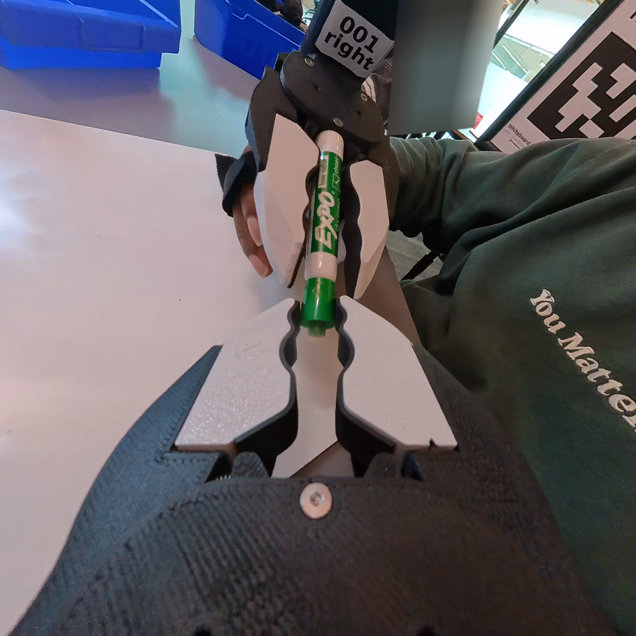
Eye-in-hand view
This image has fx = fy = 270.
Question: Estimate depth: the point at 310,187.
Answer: 6.0 in

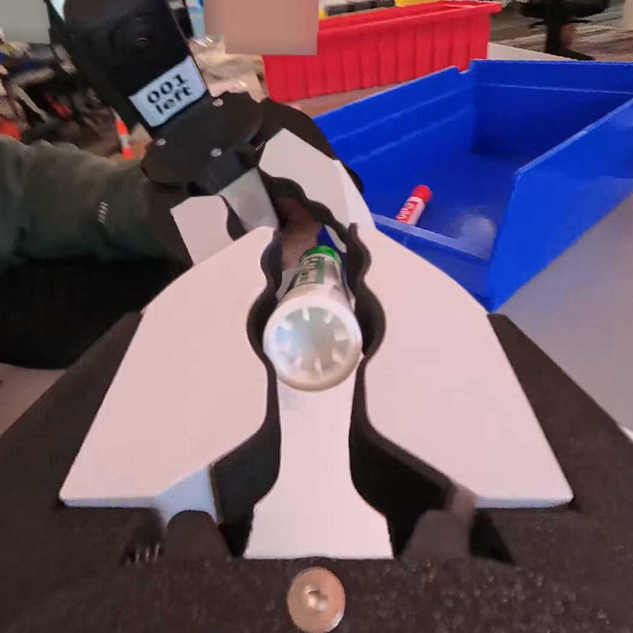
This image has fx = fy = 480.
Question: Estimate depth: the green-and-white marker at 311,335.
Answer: 3.6 in

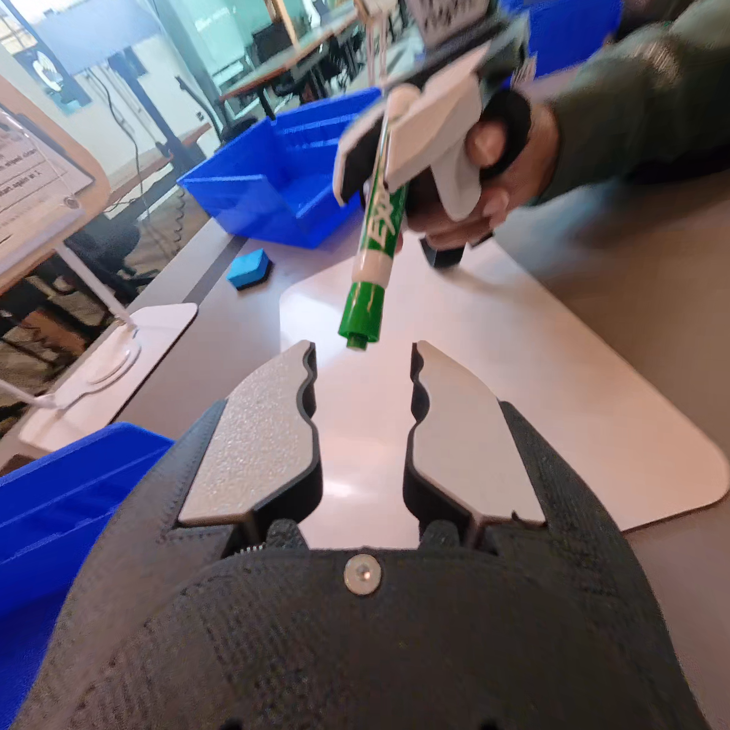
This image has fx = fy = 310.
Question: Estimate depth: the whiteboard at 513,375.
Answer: 8.1 in

